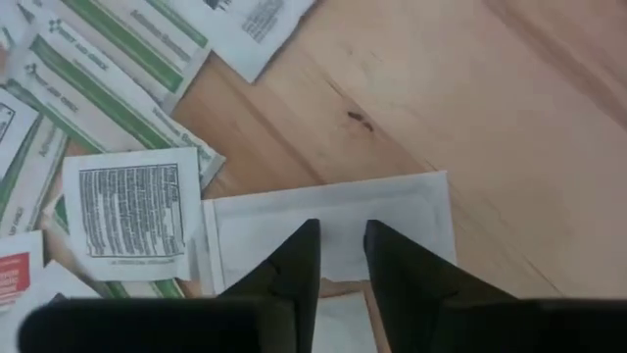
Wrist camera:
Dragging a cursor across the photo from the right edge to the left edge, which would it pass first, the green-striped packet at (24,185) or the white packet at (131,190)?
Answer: the white packet
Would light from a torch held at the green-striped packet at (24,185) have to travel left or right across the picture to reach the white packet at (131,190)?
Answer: right
